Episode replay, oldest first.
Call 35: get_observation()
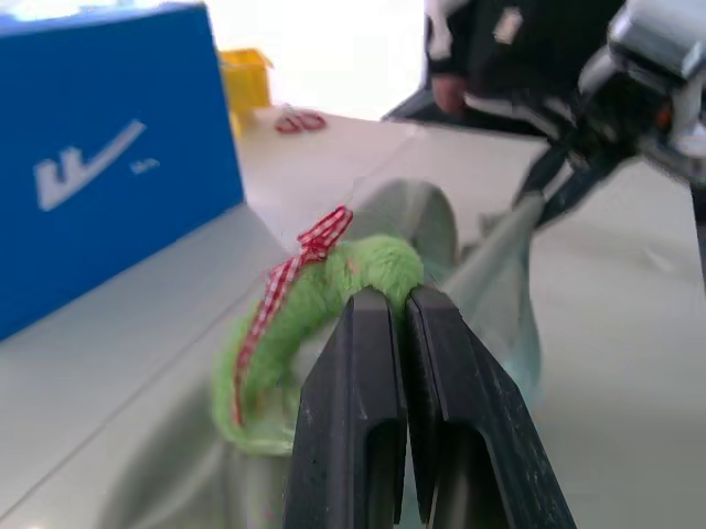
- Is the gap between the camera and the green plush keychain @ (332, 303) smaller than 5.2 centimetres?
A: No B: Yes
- A
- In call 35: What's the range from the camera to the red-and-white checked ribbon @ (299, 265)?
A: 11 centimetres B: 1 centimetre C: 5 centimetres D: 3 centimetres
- A
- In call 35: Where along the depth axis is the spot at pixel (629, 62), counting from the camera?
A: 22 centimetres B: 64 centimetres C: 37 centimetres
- A
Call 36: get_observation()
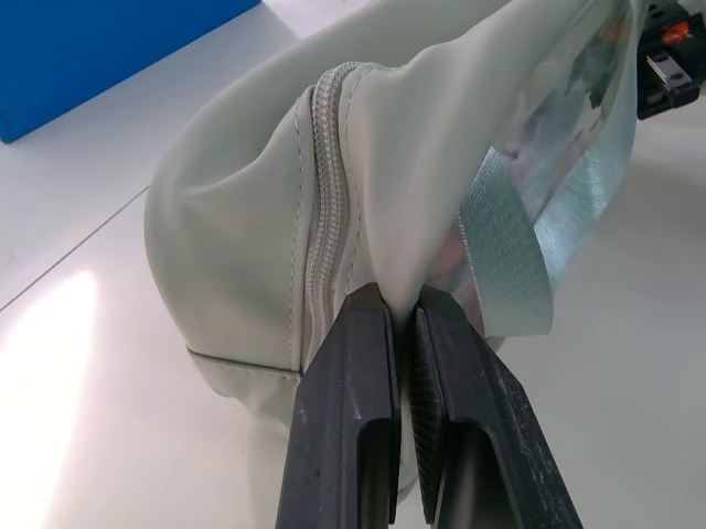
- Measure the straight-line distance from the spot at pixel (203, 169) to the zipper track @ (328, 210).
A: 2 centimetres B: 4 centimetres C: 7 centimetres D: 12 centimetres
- B
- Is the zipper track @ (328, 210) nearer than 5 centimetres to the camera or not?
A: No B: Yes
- A
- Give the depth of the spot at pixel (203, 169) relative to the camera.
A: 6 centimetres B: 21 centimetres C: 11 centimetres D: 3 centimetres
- C
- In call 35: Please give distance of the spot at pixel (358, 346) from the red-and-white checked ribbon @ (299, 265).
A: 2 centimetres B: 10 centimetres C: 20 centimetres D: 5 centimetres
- D
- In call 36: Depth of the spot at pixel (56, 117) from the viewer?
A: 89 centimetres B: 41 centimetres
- B
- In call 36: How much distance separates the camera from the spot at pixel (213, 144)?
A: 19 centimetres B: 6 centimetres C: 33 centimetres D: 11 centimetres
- D
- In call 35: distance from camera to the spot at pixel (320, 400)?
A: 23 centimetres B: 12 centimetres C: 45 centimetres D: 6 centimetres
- D
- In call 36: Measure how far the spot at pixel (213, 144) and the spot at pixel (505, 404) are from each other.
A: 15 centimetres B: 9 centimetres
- B
